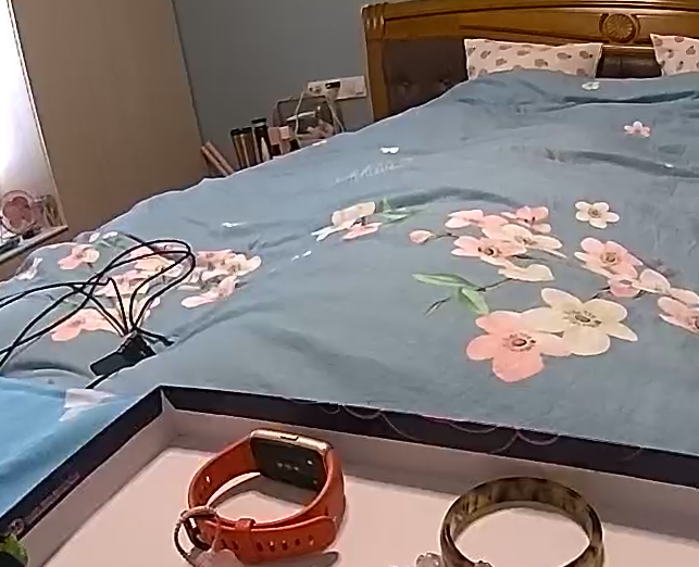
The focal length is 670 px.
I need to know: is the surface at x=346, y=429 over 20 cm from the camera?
yes

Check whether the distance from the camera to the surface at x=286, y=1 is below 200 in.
yes

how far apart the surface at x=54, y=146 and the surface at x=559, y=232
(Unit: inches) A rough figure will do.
Roughly 85 in.

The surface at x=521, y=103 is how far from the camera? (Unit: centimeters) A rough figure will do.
Looks like 179 cm.

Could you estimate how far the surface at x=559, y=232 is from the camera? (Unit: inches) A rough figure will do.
30 in, roughly.

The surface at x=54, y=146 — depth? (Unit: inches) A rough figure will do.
It's about 93 in away.

